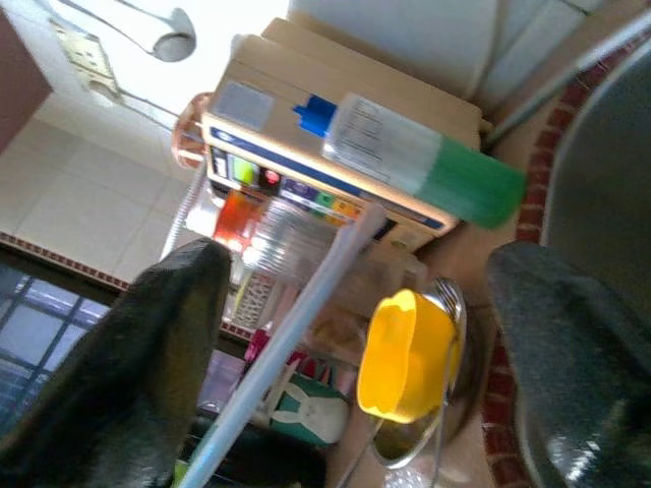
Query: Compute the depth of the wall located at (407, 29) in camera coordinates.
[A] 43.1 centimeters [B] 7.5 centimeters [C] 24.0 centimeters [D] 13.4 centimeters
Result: A
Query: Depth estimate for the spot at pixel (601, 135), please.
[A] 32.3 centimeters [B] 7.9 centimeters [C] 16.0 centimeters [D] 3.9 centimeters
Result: A
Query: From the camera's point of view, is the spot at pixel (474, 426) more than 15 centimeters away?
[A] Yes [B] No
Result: A
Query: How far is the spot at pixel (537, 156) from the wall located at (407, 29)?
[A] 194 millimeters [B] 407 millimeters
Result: A
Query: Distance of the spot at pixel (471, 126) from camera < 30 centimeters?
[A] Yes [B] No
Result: B
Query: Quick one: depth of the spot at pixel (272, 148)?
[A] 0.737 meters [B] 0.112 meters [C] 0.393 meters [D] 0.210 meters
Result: C
